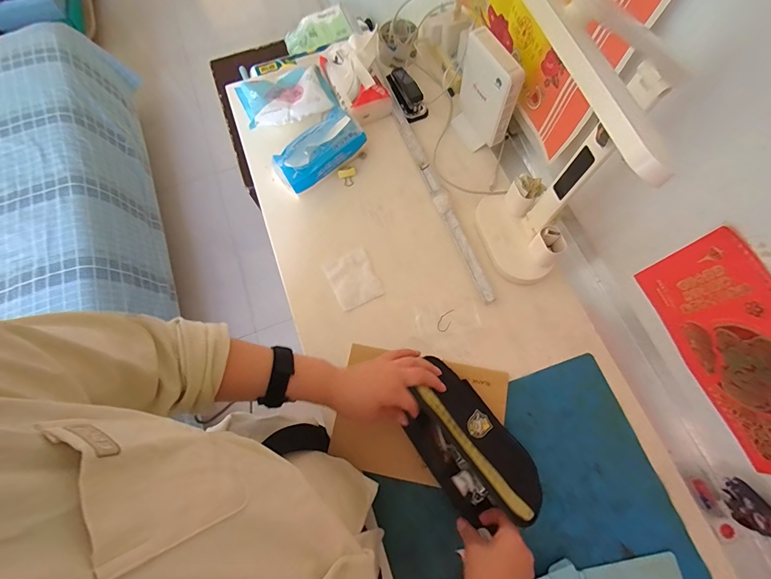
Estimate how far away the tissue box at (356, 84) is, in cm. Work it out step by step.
Edge pixels: (327, 48), (382, 118)
True size ~ 17.7 cm
Size in the image = sqrt((382 - 327)**2 + (118 - 48)**2) = 89 px
Focal length ~ 360 px
Distance from the camera = focal length * true size / size in the image = 360 * 17.7 / 89 = 71.6 cm
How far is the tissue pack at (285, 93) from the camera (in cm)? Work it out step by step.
Edge pixels: (243, 108), (330, 86)
True size ~ 17.8 cm
Size in the image = sqrt((330 - 243)**2 + (108 - 86)**2) = 90 px
Distance from the camera = focal length * true size / size in the image = 360 * 17.8 / 90 = 71.2 cm
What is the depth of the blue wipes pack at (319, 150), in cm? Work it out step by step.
Edge pixels: (281, 180), (356, 122)
True size ~ 17.8 cm
Size in the image = sqrt((356 - 281)**2 + (180 - 122)**2) = 95 px
Distance from the camera = focal length * true size / size in the image = 360 * 17.8 / 95 = 67.5 cm
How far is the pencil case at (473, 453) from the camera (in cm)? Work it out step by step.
Edge pixels: (411, 387), (530, 526)
True size ~ 23.7 cm
Size in the image = sqrt((530 - 411)**2 + (526 - 387)**2) = 183 px
Distance from the camera = focal length * true size / size in the image = 360 * 23.7 / 183 = 46.6 cm
